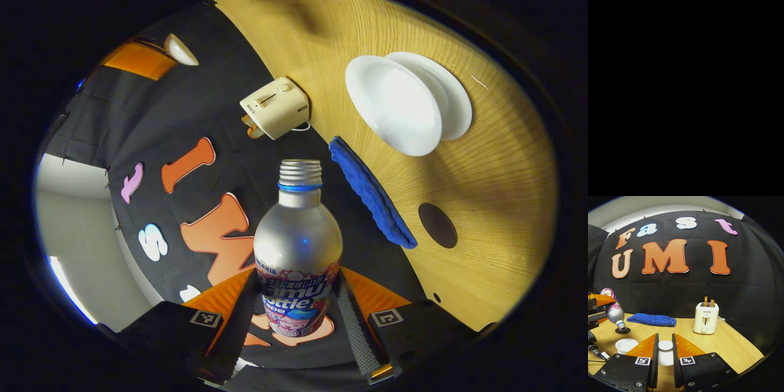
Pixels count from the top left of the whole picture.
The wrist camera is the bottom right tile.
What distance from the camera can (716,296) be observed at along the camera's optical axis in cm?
60.6

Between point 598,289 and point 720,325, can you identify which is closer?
point 720,325

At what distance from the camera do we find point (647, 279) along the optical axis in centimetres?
65.1

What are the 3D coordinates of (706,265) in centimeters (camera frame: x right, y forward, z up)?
(15.3, 57.5, 22.8)

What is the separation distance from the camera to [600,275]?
65.6cm

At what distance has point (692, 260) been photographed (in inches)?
23.00

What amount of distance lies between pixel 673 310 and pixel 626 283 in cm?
52.1

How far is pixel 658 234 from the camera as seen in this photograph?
0.610 metres

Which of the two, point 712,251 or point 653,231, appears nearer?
point 712,251

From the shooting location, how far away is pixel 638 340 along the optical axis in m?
0.325

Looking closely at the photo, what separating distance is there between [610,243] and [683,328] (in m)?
1.506

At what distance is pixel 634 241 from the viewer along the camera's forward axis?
0.642m

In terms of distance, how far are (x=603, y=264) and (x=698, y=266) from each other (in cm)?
113.8

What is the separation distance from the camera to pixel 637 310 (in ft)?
2.241

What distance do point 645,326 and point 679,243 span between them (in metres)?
0.748

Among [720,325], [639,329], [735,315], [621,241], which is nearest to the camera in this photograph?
[639,329]

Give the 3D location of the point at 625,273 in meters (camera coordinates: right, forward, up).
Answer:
(-0.561, 0.657, 0.230)
